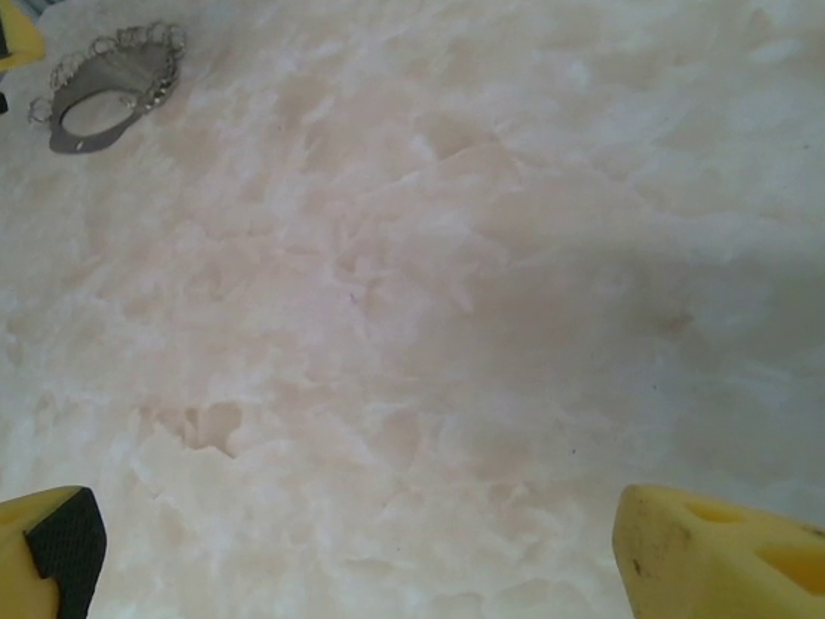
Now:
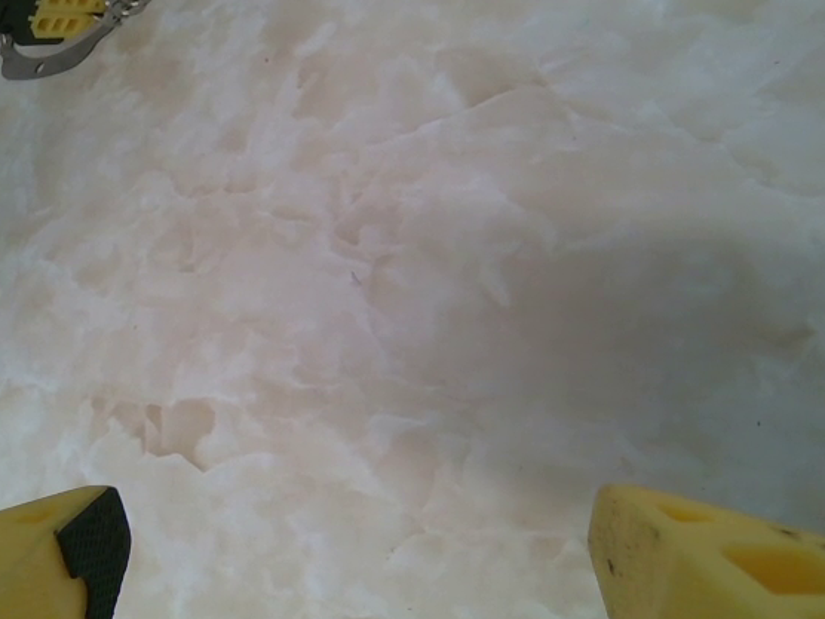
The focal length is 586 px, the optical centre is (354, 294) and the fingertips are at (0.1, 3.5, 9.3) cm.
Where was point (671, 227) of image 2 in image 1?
[591, 246]
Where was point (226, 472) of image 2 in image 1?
[252, 457]
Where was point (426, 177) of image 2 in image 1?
[407, 216]
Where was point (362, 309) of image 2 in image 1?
[359, 321]
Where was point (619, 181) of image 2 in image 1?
[553, 213]
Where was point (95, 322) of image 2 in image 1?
[141, 346]
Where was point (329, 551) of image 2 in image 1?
[335, 511]
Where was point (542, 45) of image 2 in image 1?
[496, 110]
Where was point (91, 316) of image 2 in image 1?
[137, 342]
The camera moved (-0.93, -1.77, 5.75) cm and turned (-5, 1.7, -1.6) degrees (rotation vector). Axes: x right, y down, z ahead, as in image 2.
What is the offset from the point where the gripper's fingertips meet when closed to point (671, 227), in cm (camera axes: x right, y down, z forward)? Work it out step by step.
In image 1: (591, 246)
Lens distortion: small
With the camera's turn undone = (591, 246) rotated by (5, -1.7, 1.6) degrees = (575, 201)
Shift in x = 575 - 671 = -96 px
Pixels from centre = 575 - 354 = 221 px
Depth = (focal length · move right - pixels from centre · move ahead) / shift = (586 · (-0.93) - 221 · 5.75) / (-96) = (-544.98 - 1270.75) / (-96) = -1815.73 / (-96) = 18.9 cm
Right of the camera = (x - centre x) · depth / focal length = (671 - 354) · 18.9 / 586 = 10.2 cm
Down from the camera = (y - centre y) · depth / focal length = (227 - 294) · 18.9 / 586 = -2.2 cm
From the fingertips = (right, down, depth) - fingertips = (10.2, -2.2, 18.9) - (0.1, 3.5, 9.3) = (10.1, -5.7, 9.6) cm
Between the fingers? no
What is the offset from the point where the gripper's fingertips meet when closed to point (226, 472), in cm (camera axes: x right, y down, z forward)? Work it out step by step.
In image 1: (252, 457)
Lens distortion: small
With the camera's turn undone = (252, 457) rotated by (5, -1.7, 1.6) degrees = (232, 401)
Shift in y = 401 - 472 = -71 px
Pixels from centre = 401 - 294 = 107 px
Depth = (focal length · move down - pixels from centre · move ahead) / shift = (586 · (-1.77) - 107 · 5.75) / (-71) = (-1037.22 - 615.25) / (-71) = -1652.47 / (-71) = 23.3 cm
Right of the camera = (x - centre x) · depth / focal length = (226 - 354) · 23.3 / 586 = -5.1 cm
Down from the camera = (y - centre y) · depth / focal length = (472 - 294) · 23.3 / 586 = 7.1 cm
From the fingertips = (right, down, depth) - fingertips = (-5.1, 7.1, 23.3) - (0.1, 3.5, 9.3) = (-5.2, 3.6, 14.0) cm
Between the fingers? no
